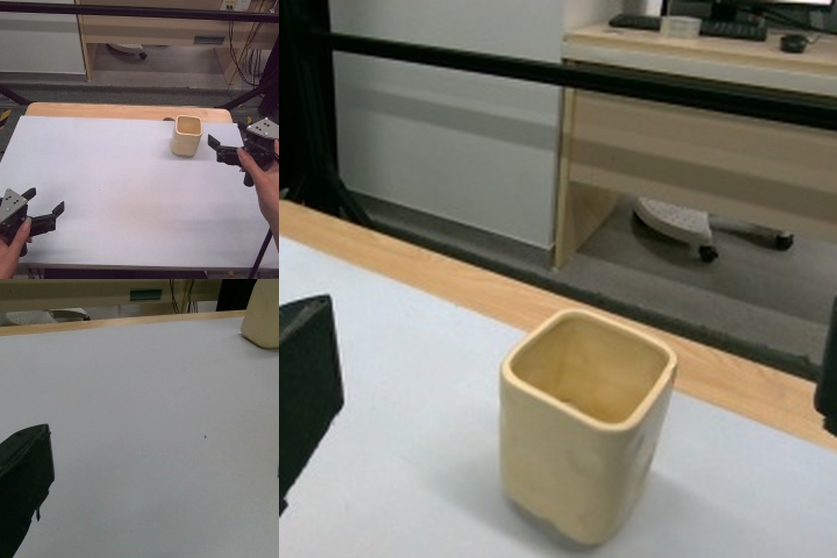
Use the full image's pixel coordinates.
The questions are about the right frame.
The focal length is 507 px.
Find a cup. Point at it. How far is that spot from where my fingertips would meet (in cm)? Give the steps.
Where the fingertips would meet: pixel (571, 308), depth ≈ 11.2 cm
Cup: pixel (587, 435), depth ≈ 24.7 cm
Ahead = object depth − fingertip depth = 24.7 − 11.2 = 13.5 cm
Right of the fingertips ≈ 1.8 cm
Down from the fingertips ≈ 7.0 cm
Total distance = √(ahead² + right² + down²) = √(13.5² + 1.8² + 7.0²) = 15.3 cm
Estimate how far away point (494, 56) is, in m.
1.143
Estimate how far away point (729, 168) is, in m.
1.325
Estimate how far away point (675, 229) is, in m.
1.829
